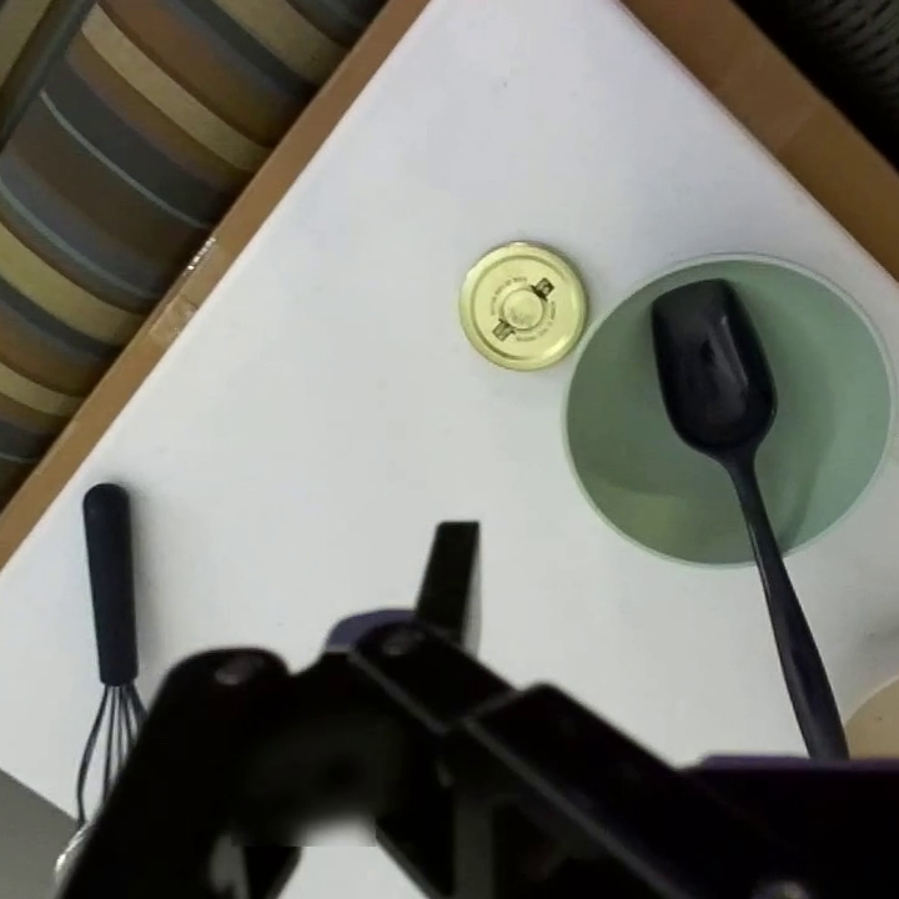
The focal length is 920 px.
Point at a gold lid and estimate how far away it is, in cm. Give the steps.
Location: (525, 307)
Endpoints: (508, 367), (538, 246)
Size in pixels = √((538 − 508)² + (367 − 246)²) = 125 px
Actual size ≈ 6.5 cm
Depth = focal length × actual size / size in pixels = 920 × 6.5 / 125 = 47.8 cm
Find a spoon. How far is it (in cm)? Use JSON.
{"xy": [713, 372], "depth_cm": 44.2}
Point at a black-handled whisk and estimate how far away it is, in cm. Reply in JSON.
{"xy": [109, 528], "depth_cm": 53.5}
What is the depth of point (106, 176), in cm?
53.8
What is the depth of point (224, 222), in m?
0.523
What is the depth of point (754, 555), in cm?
44.3
